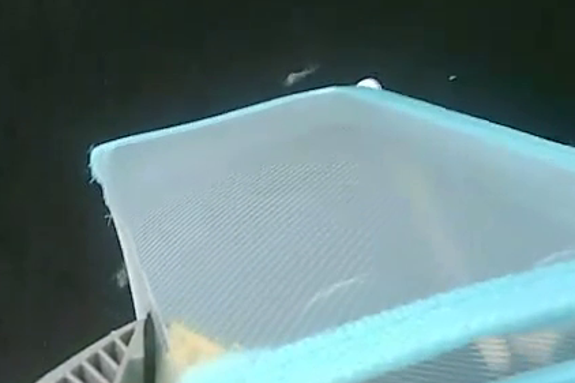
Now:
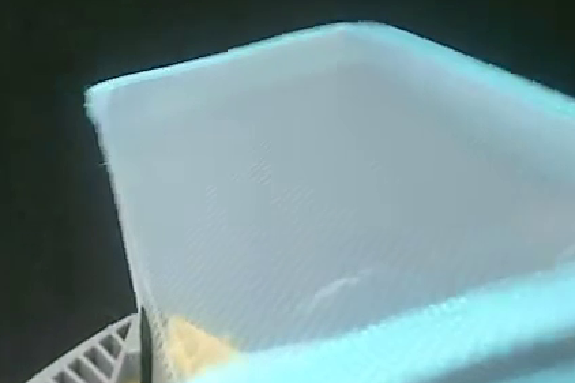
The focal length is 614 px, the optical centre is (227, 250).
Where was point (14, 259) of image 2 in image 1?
out of view
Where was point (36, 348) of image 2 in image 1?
out of view
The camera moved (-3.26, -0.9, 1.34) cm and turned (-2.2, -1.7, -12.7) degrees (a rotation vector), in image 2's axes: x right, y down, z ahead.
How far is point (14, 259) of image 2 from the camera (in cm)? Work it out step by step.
Same point in image 1: out of view, so can't triangulate
Estimated depth ≈ 30.1 cm
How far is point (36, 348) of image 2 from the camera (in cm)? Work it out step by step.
Same point in image 1: out of view, so can't triangulate
Estimated depth ≈ 29.6 cm
